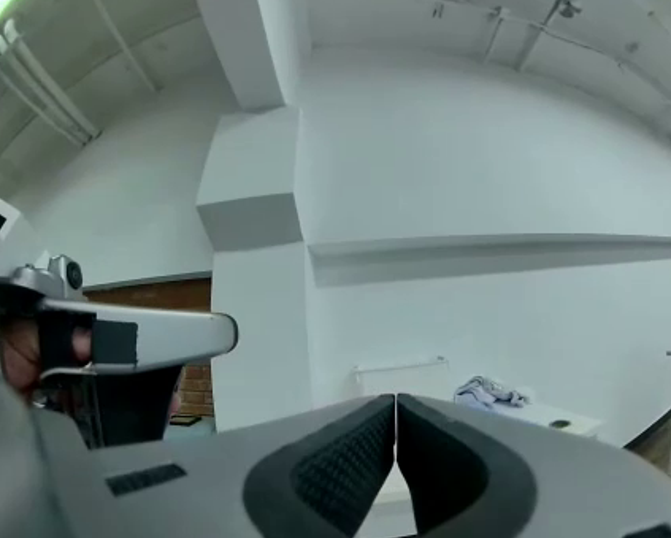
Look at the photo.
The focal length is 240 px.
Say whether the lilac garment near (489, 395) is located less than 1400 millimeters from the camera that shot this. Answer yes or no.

yes

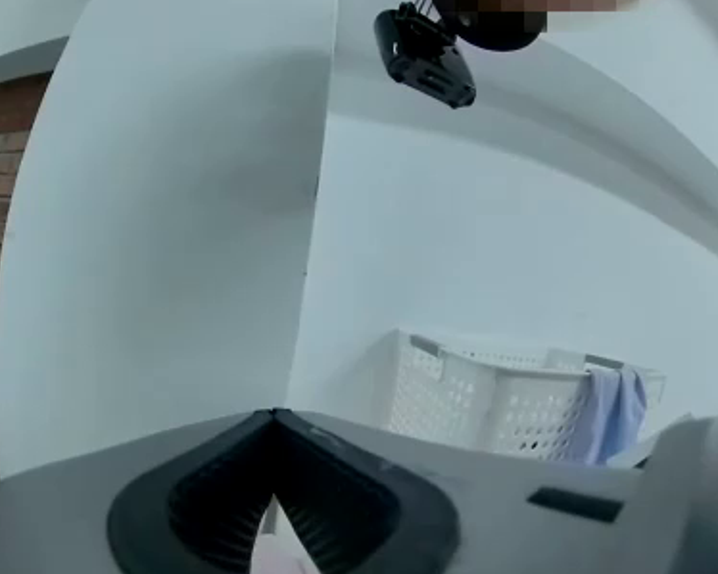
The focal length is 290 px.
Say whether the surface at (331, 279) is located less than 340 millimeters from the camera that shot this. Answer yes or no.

no

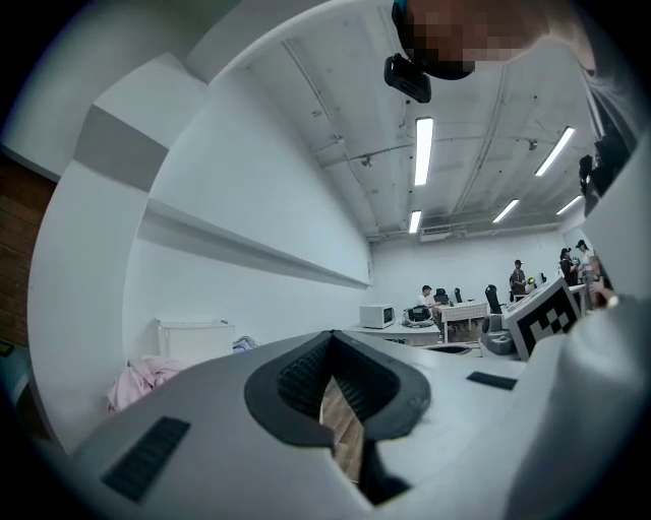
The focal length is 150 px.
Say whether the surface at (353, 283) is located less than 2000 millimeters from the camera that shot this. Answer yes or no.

no

